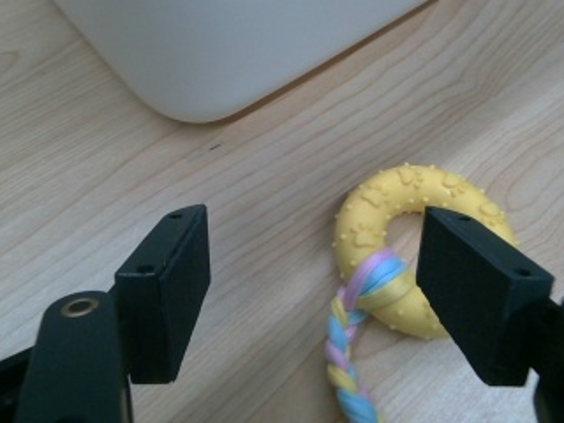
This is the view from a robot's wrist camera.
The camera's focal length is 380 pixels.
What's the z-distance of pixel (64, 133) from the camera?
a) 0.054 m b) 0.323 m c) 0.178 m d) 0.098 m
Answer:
c
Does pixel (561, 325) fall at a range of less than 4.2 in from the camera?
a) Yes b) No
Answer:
a
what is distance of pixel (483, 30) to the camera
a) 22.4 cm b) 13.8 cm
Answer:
a
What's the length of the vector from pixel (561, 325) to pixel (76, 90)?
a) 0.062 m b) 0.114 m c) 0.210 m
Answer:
c
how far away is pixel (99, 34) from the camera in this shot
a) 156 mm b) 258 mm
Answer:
a
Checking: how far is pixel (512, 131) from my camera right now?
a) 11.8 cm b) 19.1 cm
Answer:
b
